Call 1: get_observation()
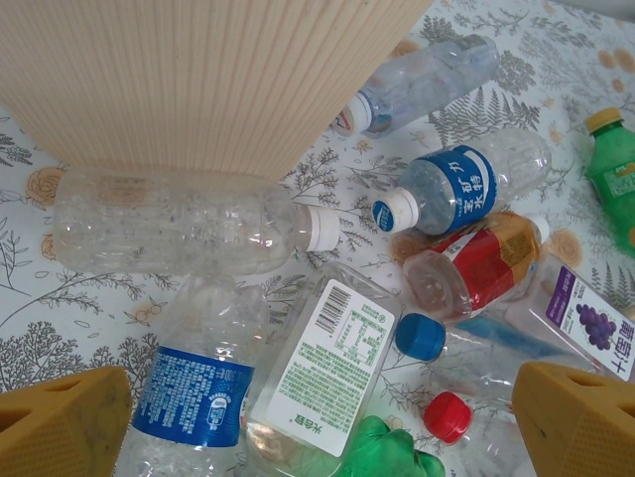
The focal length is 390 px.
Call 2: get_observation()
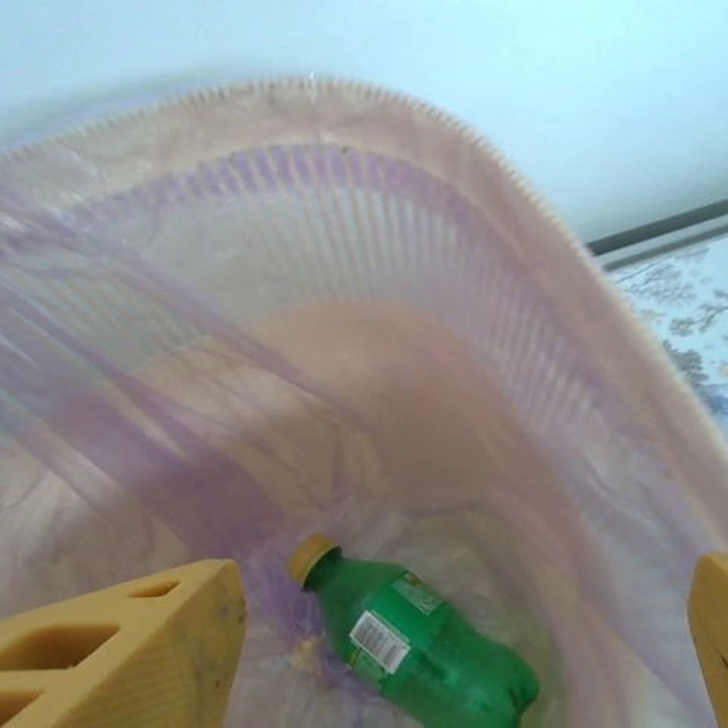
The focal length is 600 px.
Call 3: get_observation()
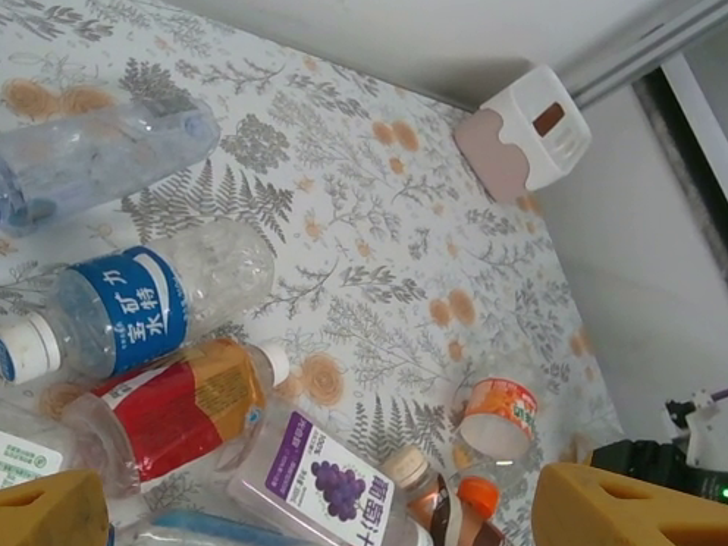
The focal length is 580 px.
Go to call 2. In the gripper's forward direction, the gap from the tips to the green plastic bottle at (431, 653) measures 15.4 cm.
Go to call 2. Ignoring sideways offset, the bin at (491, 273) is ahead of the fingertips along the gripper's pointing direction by 10.5 cm.
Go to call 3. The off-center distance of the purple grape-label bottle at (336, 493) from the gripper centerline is 1.4 cm right.
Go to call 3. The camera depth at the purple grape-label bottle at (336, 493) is 35.5 cm.
